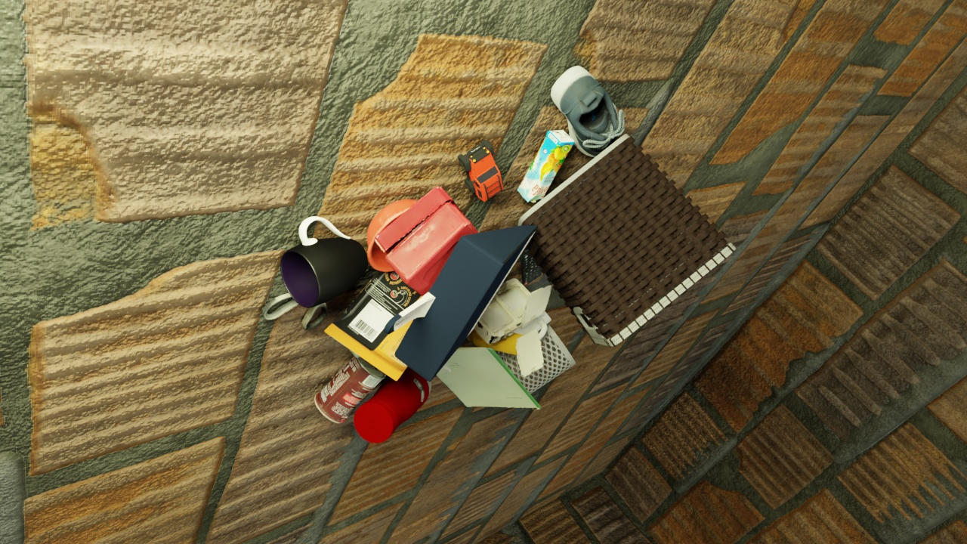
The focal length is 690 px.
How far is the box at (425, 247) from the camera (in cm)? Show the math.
Edge pixels: (393, 270), (459, 209)
Actual span: about 13.0 cm
Span in the image = sqrt((459 - 393)^2 + (270 - 209)^2) = 90 px
Distance from the camera = focal length * actual span / span in the image = 690 * 13.0 / 90 = 99.7 cm
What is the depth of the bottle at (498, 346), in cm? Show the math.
Edge pixels: (467, 337), (516, 344)
Actual span: about 10.0 cm
Span in the image = sqrt((516 - 467)^2 + (344 - 337)^2) = 49 px
Distance from the camera = focal length * actual span / span in the image = 690 * 10.0 / 49 = 140.8 cm
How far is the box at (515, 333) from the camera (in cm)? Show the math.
Edge pixels: (549, 285), (503, 352)
Actual span: about 15.5 cm
Span in the image = sqrt((549 - 503)^2 + (352 - 285)^2) = 81 px
Distance from the camera = focal length * actual span / span in the image = 690 * 15.5 / 81 = 132.0 cm
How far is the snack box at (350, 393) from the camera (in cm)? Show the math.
Edge pixels: (323, 415), (372, 366)
Actual span: about 12.7 cm
Span in the image = sqrt((372 - 323)^2 + (415 - 366)^2) = 69 px
Distance from the camera = focal length * actual span / span in the image = 690 * 12.7 / 69 = 127.0 cm
